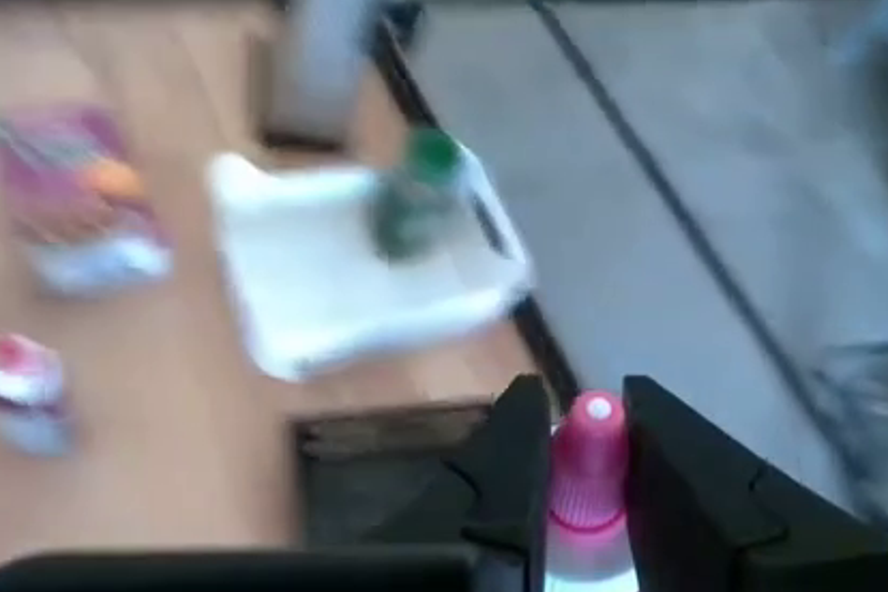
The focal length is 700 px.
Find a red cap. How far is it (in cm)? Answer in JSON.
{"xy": [590, 447], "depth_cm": 9.2}
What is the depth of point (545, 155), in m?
1.973
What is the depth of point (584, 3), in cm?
244.4
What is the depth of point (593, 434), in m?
0.092
